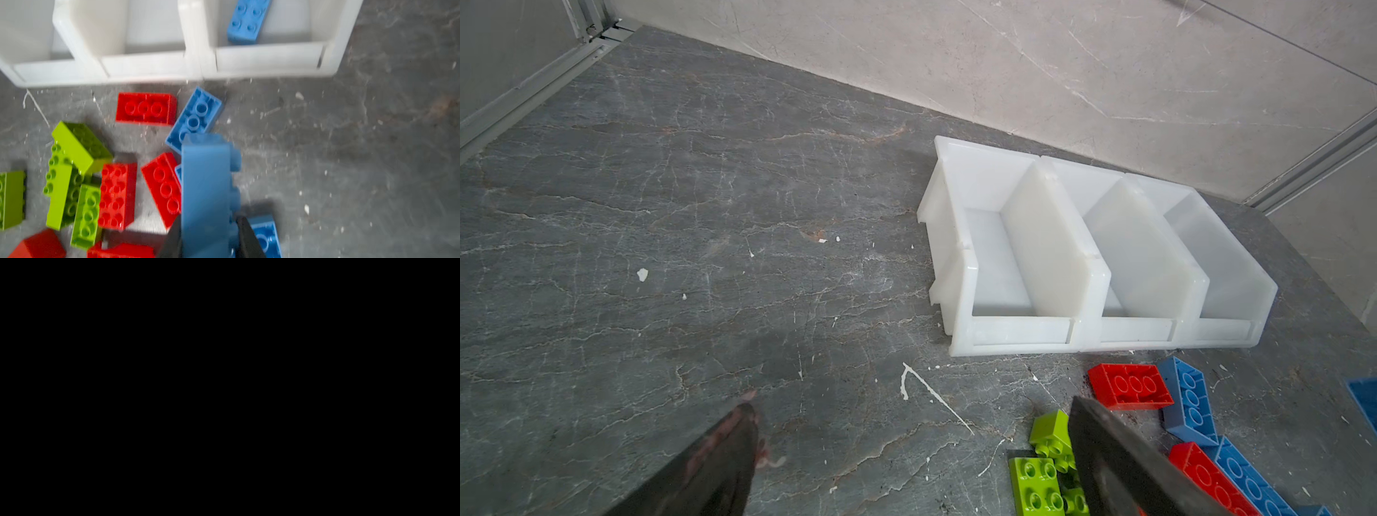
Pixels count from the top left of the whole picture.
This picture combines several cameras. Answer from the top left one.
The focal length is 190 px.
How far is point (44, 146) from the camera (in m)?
0.257
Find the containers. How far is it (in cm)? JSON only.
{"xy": [142, 63], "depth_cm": 19.1}
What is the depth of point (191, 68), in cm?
18.2
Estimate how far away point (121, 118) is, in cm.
21.2
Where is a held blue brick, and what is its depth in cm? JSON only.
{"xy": [206, 180], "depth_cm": 7.3}
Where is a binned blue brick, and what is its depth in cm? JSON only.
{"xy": [252, 7], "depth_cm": 19.1}
